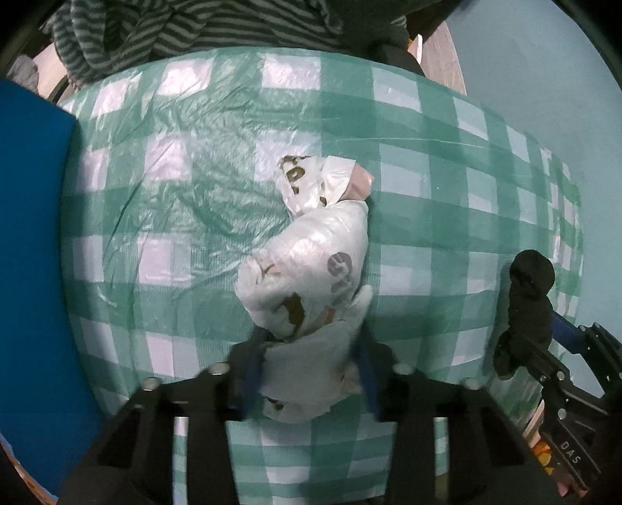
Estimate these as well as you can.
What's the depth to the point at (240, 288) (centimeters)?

Its depth is about 8.6 cm.

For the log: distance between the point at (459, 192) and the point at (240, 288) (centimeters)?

14.5 cm or so.

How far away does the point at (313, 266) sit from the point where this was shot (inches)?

It's about 3.2 in away.

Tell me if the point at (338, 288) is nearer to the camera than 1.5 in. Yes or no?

No.

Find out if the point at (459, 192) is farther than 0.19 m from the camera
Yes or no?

No.

